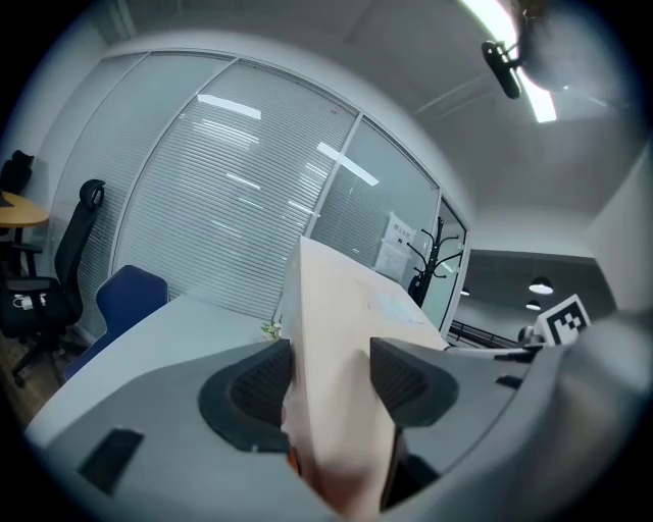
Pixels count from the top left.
(1) distance camera the point at x=458, y=264
Report lengths in m. Digits only.
Solution: 1.657
(2) I need the depth offset of the point at x=413, y=189 relative to the point at x=358, y=194, please. Report lengths in m. Digits only.
Solution: 0.200
(3) Of the point at x=280, y=183 and the point at x=440, y=299, which sits deeper in the scene?
Solution: point at x=440, y=299
(4) Measure the straight-line distance from the point at x=361, y=239 to the point at x=413, y=189. Report lengths in m. Digits only.
Solution: 0.731
(5) Not the pixel distance, the real one: how far is the point at x=216, y=250 from the point at x=280, y=183? Report lengths in m. Digits only.
Solution: 0.495
(6) Which is farther out, the point at x=216, y=250 or the point at x=361, y=239?
Solution: point at x=361, y=239
